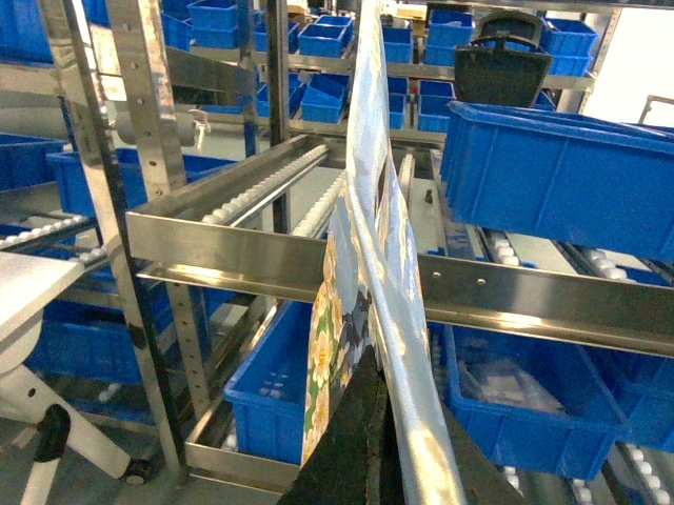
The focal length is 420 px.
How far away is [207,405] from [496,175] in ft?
2.699

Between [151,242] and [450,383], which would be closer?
[151,242]

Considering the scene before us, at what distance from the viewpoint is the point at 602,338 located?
1.896 feet

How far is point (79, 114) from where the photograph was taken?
651 millimetres

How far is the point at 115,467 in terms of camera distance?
109.8cm

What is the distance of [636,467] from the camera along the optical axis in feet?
3.101

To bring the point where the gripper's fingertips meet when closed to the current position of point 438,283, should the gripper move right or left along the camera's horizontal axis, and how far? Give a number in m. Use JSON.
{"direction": "right", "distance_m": 0.120}

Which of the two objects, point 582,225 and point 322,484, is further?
point 582,225

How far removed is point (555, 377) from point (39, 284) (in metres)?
1.196

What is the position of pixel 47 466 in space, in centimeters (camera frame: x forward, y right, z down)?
(85.1, -59.1, 40.6)

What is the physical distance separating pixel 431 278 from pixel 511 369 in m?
0.752

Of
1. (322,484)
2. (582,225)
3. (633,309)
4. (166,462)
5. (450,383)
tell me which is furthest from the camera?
(166,462)

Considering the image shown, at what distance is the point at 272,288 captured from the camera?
24.52 inches

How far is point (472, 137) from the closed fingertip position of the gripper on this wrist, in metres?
0.594

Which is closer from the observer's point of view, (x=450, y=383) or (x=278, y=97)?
(x=450, y=383)

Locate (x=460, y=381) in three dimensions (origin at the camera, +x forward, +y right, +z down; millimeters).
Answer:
(1040, 290, 289)

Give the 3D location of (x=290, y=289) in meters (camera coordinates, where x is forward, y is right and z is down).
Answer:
(0.618, -0.077, 0.038)

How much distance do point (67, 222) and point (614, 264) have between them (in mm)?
1193

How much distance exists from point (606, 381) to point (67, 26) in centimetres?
123.2

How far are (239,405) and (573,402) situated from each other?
785mm

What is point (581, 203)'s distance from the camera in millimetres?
636

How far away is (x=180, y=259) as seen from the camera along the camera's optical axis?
24.67 inches

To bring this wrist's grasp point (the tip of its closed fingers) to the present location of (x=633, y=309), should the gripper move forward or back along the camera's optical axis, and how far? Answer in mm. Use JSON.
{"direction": "forward", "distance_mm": 446}

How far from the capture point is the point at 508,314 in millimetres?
579

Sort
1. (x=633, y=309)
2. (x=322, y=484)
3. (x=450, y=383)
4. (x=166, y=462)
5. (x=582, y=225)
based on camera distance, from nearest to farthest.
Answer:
(x=322, y=484)
(x=633, y=309)
(x=582, y=225)
(x=450, y=383)
(x=166, y=462)

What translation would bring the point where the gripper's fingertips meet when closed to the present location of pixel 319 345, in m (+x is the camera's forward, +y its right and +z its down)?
(0.059, -0.018, 0.008)

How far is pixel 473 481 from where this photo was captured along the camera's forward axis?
6.2 centimetres
